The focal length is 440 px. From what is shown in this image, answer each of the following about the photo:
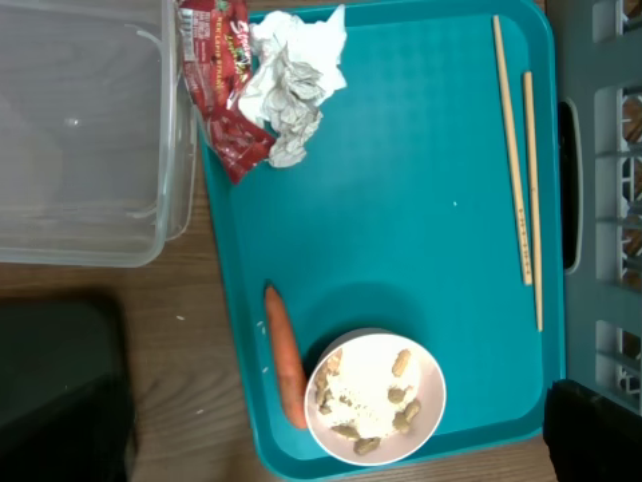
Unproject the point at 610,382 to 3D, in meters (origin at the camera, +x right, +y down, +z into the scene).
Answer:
(0.249, 0.121, 0.359)

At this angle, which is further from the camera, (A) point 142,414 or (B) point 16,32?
(A) point 142,414

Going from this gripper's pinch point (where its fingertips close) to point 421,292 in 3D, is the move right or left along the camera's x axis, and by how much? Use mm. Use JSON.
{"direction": "right", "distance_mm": 90}

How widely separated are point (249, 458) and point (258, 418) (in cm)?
5.1

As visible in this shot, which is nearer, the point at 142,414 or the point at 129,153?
the point at 129,153

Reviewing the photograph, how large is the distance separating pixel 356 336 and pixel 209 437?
17.0 centimetres

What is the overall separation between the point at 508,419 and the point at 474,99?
311 mm

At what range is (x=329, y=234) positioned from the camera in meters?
0.381

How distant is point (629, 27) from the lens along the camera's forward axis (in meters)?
0.298

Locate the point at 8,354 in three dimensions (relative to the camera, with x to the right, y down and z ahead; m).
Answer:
(-0.261, 0.095, 0.372)

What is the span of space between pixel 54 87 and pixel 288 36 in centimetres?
18.8

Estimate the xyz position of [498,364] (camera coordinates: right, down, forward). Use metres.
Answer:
(0.173, 0.120, 0.415)

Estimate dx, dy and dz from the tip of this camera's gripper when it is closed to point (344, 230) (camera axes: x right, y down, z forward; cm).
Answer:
(1.8, -4.3, 28.6)

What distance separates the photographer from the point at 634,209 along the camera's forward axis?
12.62 inches

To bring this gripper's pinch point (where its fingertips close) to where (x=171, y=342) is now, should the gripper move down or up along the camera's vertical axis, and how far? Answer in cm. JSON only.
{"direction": "down", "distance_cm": 5.5}

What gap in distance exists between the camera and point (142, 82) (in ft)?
1.150

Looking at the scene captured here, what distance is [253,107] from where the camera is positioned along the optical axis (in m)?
0.334

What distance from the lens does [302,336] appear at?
394 mm

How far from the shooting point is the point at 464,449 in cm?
41.4

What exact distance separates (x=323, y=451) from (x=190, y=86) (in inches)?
13.39

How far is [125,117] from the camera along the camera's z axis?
0.354 meters

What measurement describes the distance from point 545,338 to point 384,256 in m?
0.181

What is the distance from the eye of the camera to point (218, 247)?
36.4 cm

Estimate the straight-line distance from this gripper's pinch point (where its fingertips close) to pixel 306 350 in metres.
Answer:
0.309
